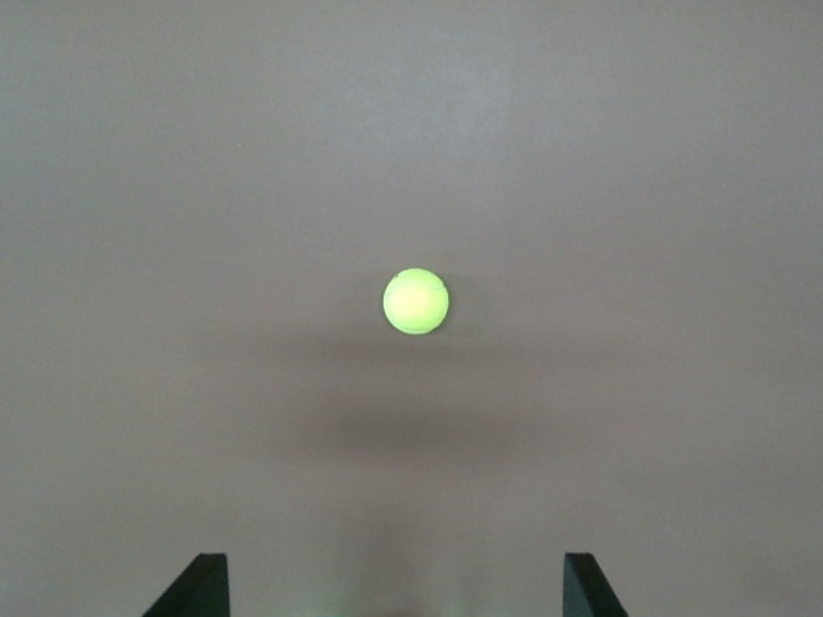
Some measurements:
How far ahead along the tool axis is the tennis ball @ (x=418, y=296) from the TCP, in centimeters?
39.9

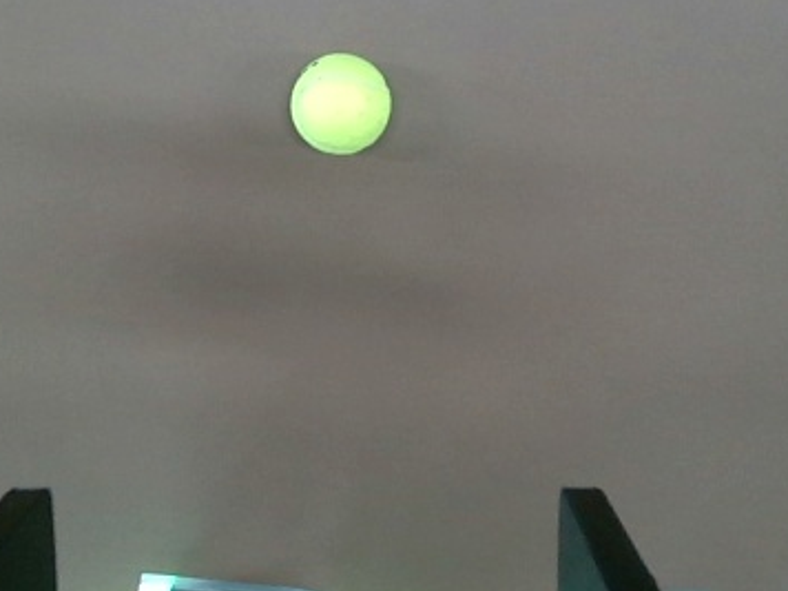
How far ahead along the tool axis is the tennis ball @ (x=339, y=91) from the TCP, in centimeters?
39.0

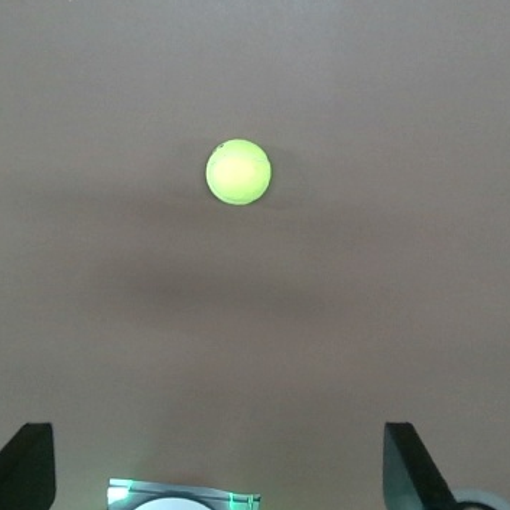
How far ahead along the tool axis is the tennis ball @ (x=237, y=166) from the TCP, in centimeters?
39.5

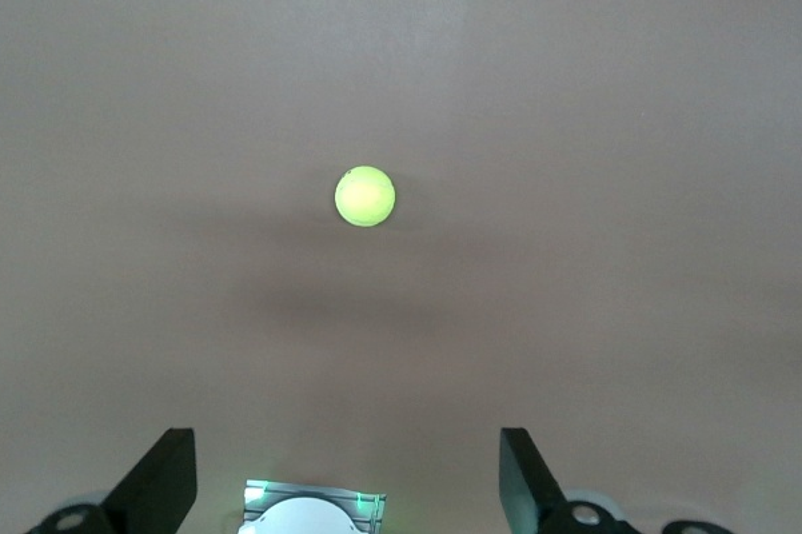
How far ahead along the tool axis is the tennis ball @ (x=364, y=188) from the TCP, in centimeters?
39.4

